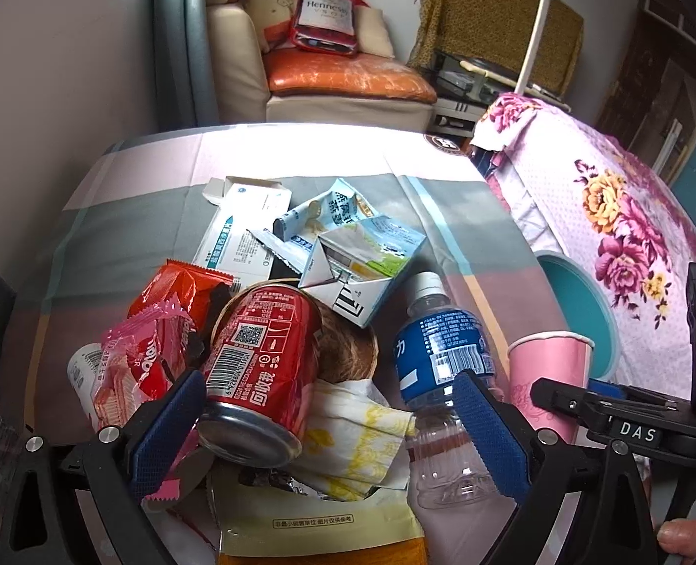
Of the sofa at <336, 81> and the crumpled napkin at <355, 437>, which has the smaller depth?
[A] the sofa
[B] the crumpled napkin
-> B
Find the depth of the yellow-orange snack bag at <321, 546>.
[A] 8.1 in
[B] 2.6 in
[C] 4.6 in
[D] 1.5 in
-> C
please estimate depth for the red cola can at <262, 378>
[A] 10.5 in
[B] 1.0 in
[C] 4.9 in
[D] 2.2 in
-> C
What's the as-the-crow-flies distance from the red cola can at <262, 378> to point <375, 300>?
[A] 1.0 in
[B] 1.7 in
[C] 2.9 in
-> C
